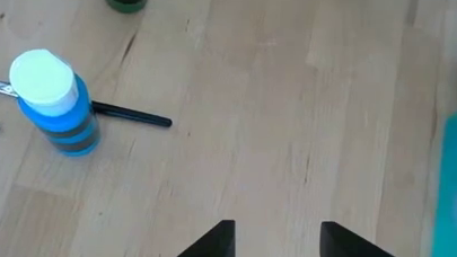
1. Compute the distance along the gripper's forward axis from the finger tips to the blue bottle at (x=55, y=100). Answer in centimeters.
8 centimeters ahead.
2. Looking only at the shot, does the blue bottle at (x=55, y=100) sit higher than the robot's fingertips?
Yes.
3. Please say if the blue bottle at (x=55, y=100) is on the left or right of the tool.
Left, as far as I can tell.
